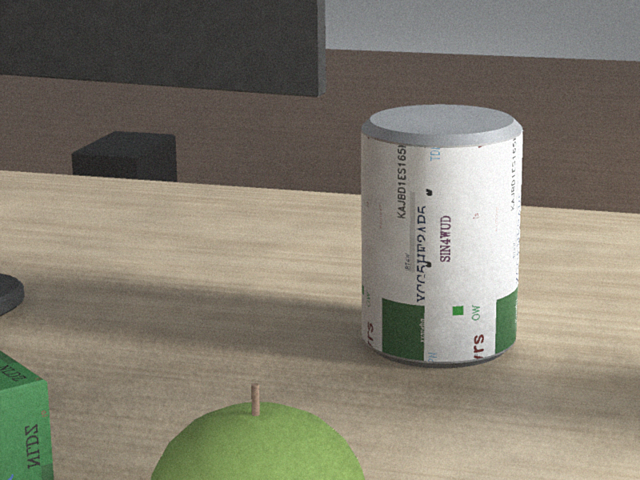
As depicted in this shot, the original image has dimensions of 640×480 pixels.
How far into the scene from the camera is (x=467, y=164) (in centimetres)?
64.4

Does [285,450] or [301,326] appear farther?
[301,326]

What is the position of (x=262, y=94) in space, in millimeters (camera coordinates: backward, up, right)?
(-4427, 438, -175)

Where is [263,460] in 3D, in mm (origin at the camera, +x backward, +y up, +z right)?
(-444, -67, -17)

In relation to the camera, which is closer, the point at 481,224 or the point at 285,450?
the point at 285,450

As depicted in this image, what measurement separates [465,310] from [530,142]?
10.407 ft

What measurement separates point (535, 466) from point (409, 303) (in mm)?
117

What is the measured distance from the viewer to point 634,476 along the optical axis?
0.567m

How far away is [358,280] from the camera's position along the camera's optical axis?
2.624 feet

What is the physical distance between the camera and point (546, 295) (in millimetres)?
772

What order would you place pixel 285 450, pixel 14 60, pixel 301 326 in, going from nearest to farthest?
pixel 285 450
pixel 14 60
pixel 301 326

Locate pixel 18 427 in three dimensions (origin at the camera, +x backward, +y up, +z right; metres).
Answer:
(-0.474, -0.061, -0.097)

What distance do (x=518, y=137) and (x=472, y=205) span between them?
3.9 centimetres

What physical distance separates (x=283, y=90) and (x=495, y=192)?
0.385ft

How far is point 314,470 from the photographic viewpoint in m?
0.447

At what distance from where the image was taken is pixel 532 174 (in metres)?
3.460

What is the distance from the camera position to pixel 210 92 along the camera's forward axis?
4.471m

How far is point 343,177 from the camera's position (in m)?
3.457

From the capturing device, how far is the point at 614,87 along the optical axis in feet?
14.686

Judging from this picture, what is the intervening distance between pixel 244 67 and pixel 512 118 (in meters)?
0.141

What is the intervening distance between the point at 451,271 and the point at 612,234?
0.817ft

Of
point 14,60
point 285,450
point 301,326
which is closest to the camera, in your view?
point 285,450
